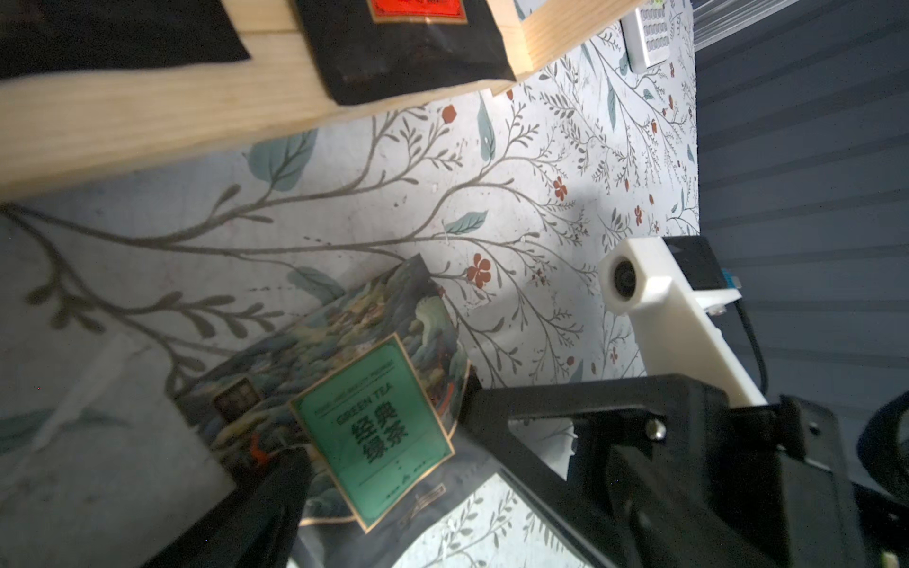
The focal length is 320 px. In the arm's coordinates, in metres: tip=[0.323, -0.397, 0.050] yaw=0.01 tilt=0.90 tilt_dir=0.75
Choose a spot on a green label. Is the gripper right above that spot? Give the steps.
Green label: pixel (367, 415)
Where the gripper would land: (404, 438)
Error right in the picture ~ -0.014 m
Error up in the picture ~ 0.009 m
Picture right, in the arm's axes = (cos(yaw), sin(yaw)) = (cos(0.01), sin(0.01)) = (1.000, 0.010)
Picture up, in the arm's axes = (-sin(yaw), cos(yaw)) = (-0.010, 1.000)
Move = error right * picture right + error up * picture up = -0.014 * (1.000, 0.010) + 0.009 * (-0.010, 1.000) = (-0.014, 0.009) m
Goal = tip + move = (0.323, -0.397) + (-0.014, 0.009) = (0.309, -0.388) m
Distance to move = sqrt((-0.014)**2 + 0.009**2) = 0.017 m
Lined up (within 0.02 m)? 0.017 < 0.02, so yes
